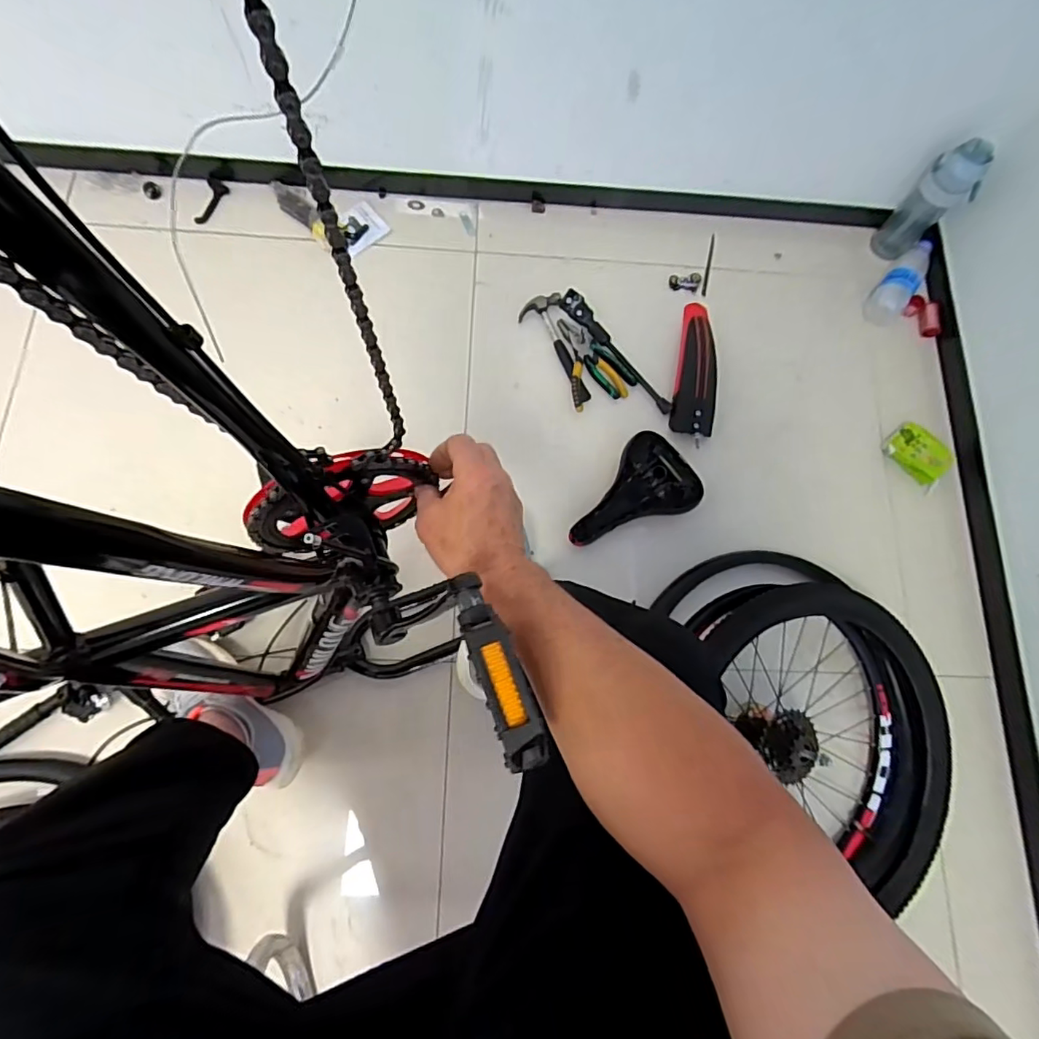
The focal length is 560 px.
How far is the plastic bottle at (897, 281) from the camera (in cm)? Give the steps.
Edge pixels: (931, 242), (870, 320)
True span ≈ 19.1 cm
Span in pixels = √((931 - 870)² + (320 - 242)²) = 99 px
Distance = focal length × true span / span in pixels = 560 × 19.1 / 99 = 108.0 cm
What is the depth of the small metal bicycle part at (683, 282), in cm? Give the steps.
Edge pixels: (668, 284), (701, 282)
True span ≈ 6.6 cm
Span in pixels = √((701 - 668)² + (284 - 282)²) = 33 px
Distance = focal length × true span / span in pixels = 560 × 6.6 / 33 = 112.0 cm
